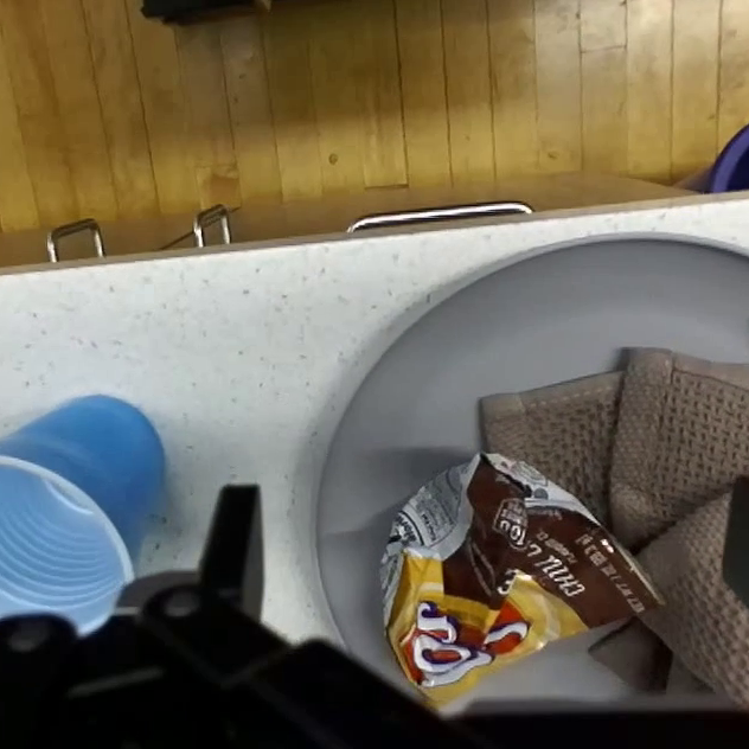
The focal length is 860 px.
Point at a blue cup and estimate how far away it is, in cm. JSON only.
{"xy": [106, 450], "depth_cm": 33.0}
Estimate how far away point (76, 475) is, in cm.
28.7
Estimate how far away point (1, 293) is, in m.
0.378
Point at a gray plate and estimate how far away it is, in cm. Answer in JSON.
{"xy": [574, 309], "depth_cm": 36.1}
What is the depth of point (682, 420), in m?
0.348
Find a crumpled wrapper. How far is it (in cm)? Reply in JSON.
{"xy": [514, 569], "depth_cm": 35.4}
